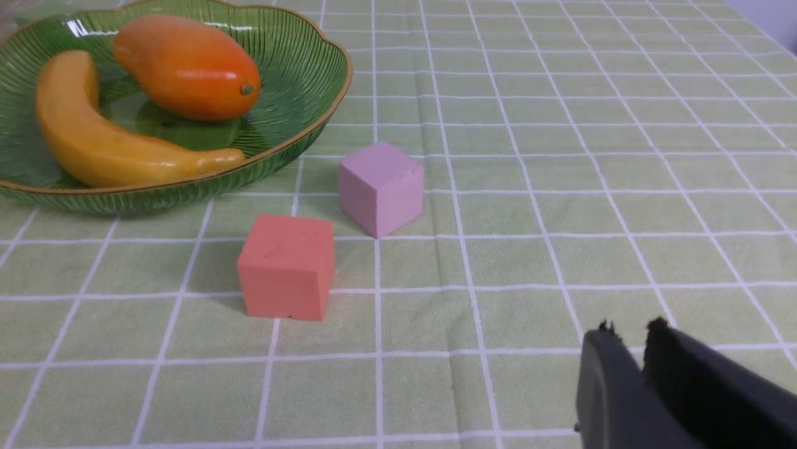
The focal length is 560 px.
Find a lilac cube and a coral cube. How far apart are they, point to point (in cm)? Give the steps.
Lilac cube: pixel (380, 175), depth ≈ 30.7 cm
Coral cube: pixel (286, 260), depth ≈ 25.6 cm
Offset across the image ≈ 5.9 cm
Depth offset = 30.7 − 25.6 = 5.1 cm
Distance = √(offset across the image² + depth offset²) = √(5.9² + 5.1²) = 7.8 cm
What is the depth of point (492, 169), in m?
0.379
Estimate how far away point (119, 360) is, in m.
0.257
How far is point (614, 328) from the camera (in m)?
0.282
